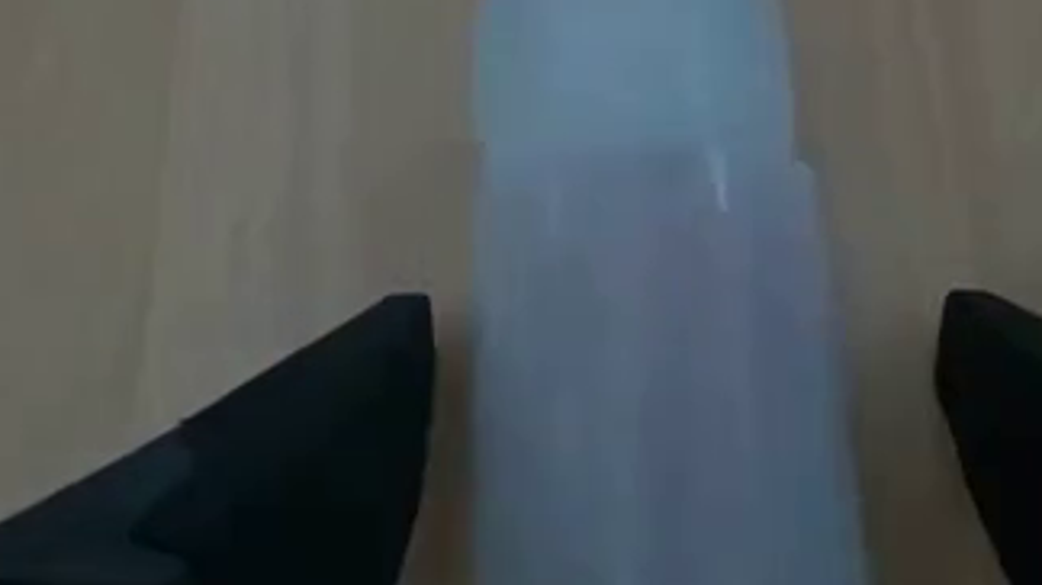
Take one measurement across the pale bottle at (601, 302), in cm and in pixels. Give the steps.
Actual span: about 3.6 cm
Endpoints: (474, 302), (834, 302)
Apparent span = 834 - 474 = 360 px
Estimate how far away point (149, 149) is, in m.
0.13
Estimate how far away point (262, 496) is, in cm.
6.6
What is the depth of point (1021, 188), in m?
0.12
